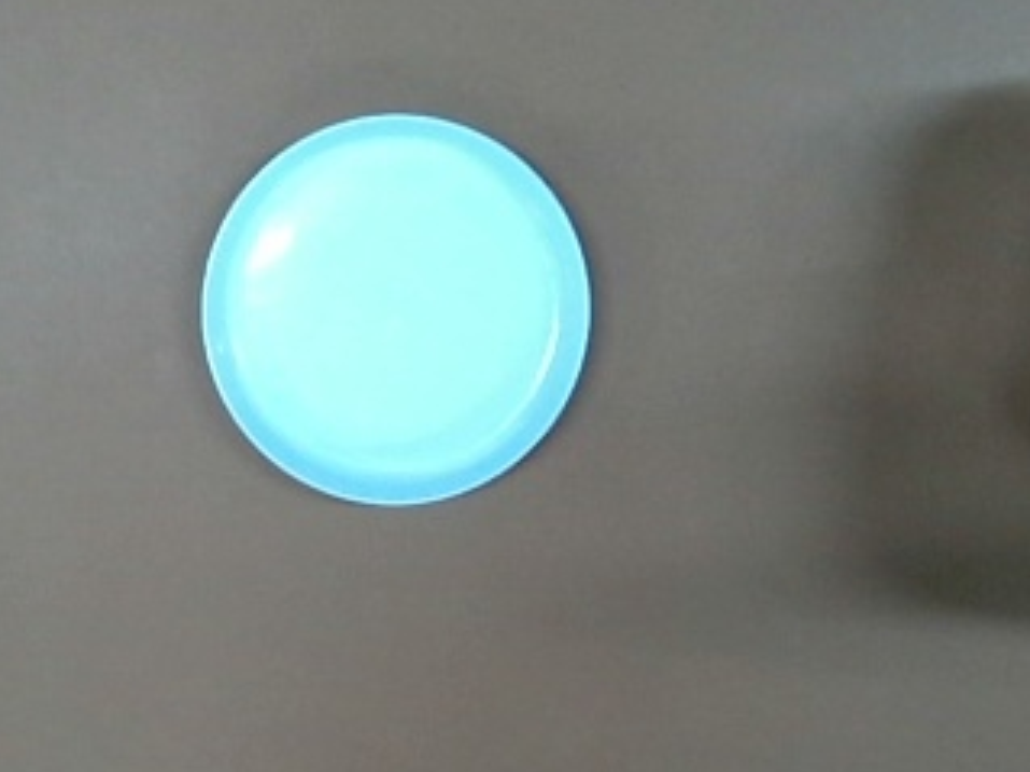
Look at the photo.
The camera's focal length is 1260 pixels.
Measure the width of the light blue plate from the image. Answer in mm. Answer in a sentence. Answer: My estimate is 185 mm.
